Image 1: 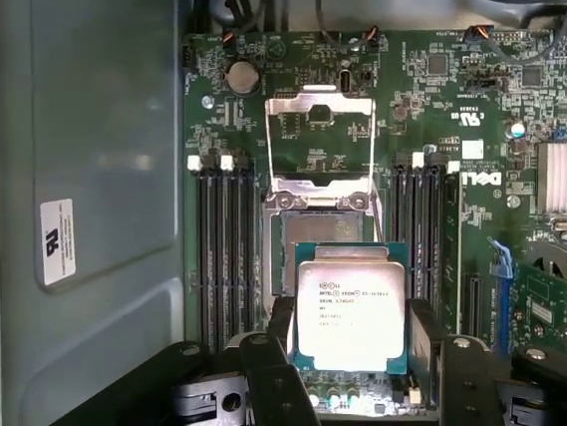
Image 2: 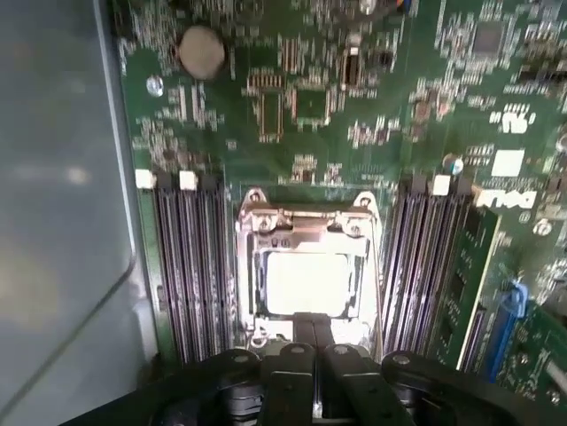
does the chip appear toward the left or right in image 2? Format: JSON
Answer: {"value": "right"}
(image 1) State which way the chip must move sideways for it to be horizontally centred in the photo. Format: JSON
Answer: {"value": "left"}
